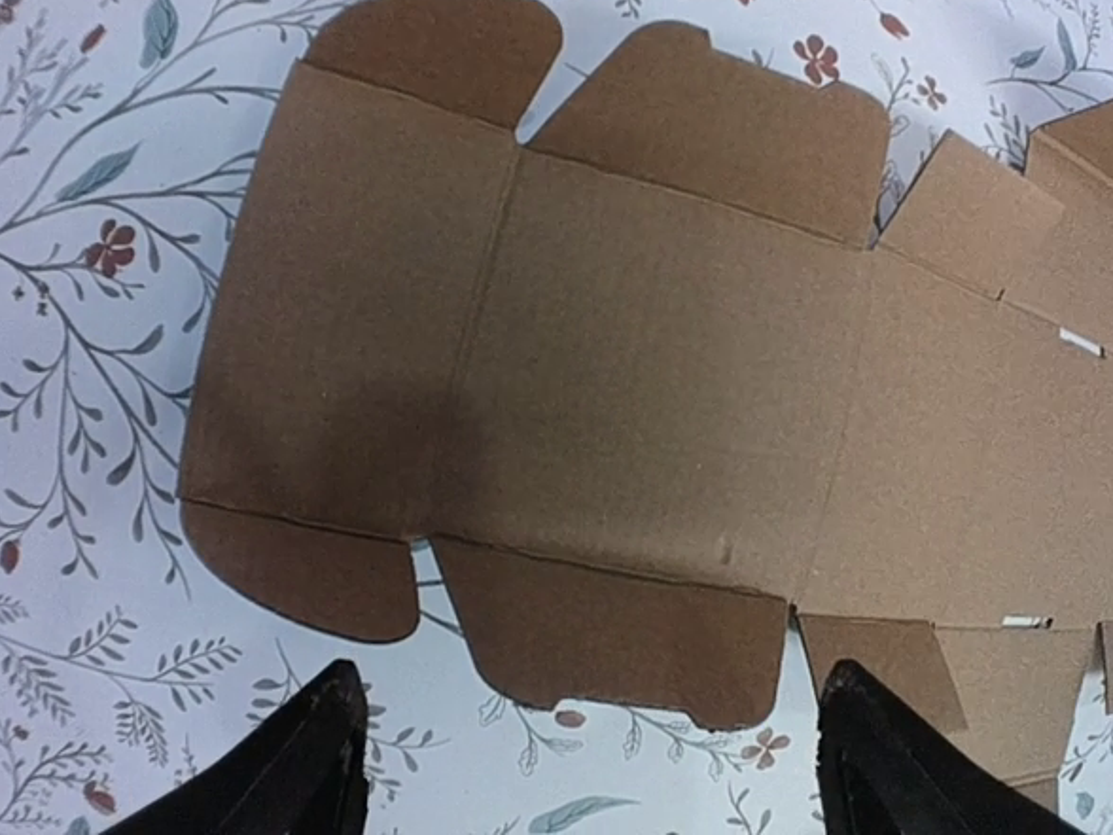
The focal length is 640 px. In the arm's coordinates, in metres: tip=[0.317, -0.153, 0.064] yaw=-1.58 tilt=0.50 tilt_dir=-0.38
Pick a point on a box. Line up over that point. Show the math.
Box: pixel (612, 356)
Spot straight below the gripper: (561, 623)
Offset right in the picture ~ 0.016 m
Offset up in the picture ~ 0.058 m
Picture right, in the arm's axes = (cos(yaw), sin(yaw)) = (cos(-1.58), sin(-1.58)) = (-0.009, -1.000)
Picture up, in the arm's axes = (-sin(yaw), cos(yaw)) = (1.000, -0.009)
Move = offset right * picture right + offset up * picture up = 0.016 * (-0.009, -1.000) + 0.058 * (1.000, -0.009) = (0.058, -0.017) m
New position = tip + move = (0.317, -0.153) + (0.058, -0.017) = (0.375, -0.170) m
Length of the move = sqrt(0.058**2 + (-0.017)**2) = 0.060 m
Lined up before moving (within 0.02 m)? 0.060 >= 0.02, so no
